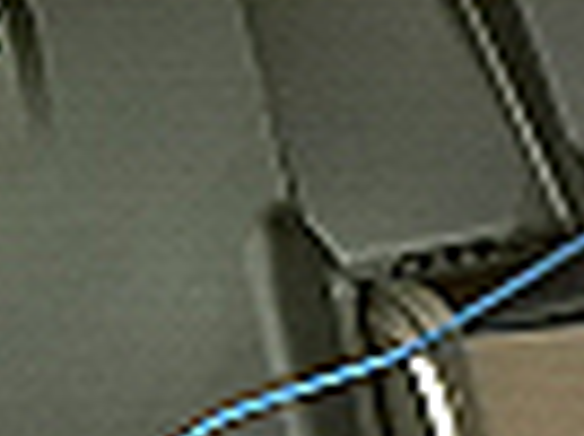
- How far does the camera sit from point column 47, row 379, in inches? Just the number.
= 15.5
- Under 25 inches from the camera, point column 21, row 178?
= yep
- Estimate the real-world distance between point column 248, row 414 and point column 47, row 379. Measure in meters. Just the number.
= 0.102
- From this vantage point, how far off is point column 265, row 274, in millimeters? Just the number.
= 432
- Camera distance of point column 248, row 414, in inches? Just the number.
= 15.8
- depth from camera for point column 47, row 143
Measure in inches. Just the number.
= 16.6
